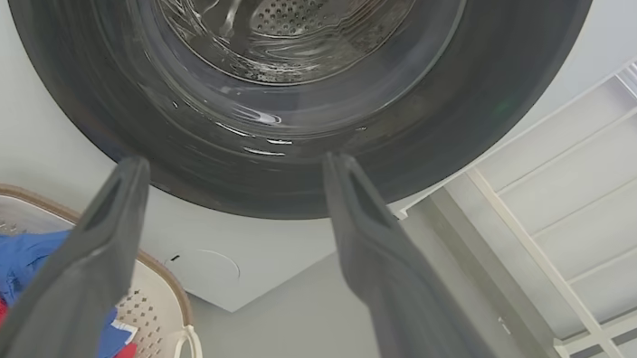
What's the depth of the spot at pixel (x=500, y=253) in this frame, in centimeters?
199.3cm
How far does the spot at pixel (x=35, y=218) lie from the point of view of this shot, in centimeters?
44.9cm
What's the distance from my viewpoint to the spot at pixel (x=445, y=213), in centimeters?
188.3cm
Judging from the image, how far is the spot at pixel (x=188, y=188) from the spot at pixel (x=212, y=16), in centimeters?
18.4cm
